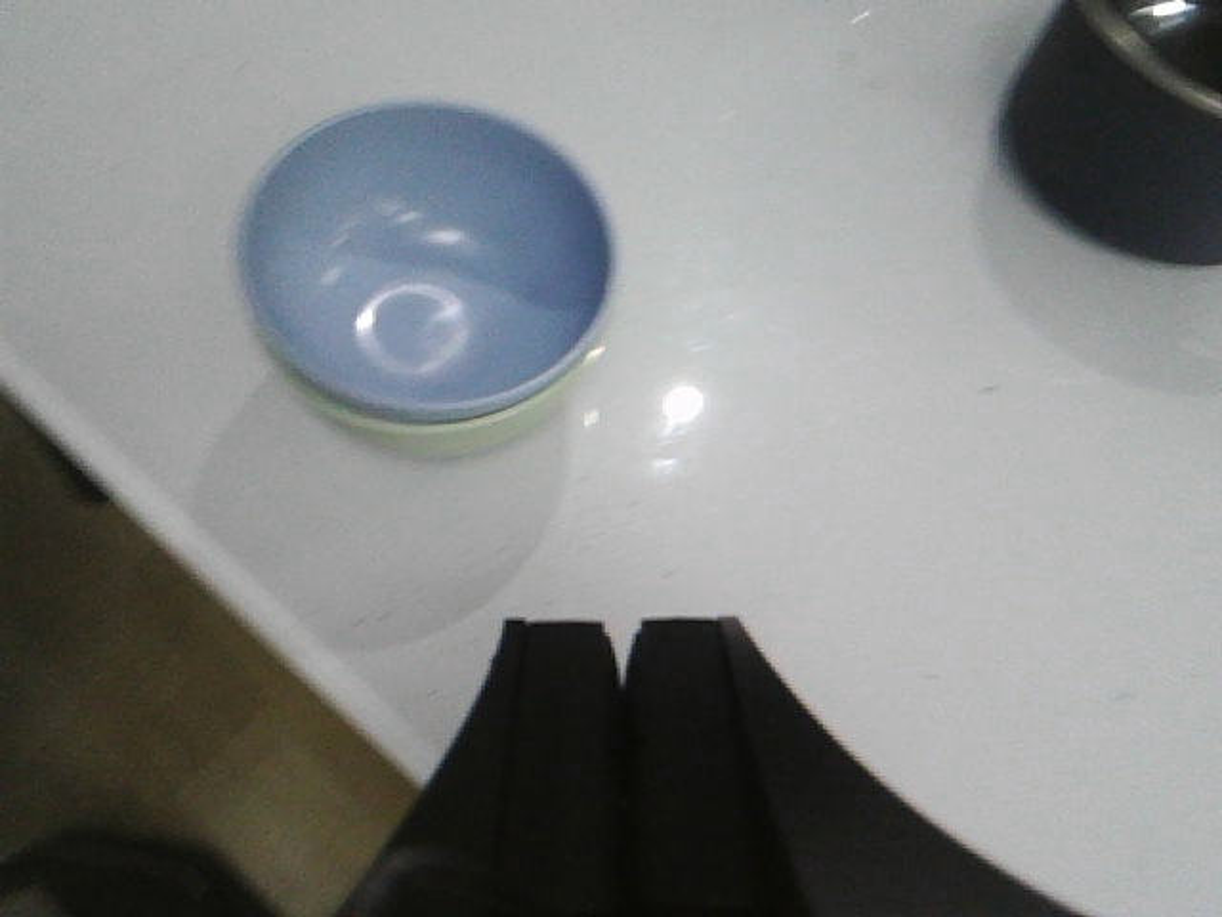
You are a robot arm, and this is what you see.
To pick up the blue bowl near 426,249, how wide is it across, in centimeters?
12.9
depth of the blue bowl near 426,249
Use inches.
15.6
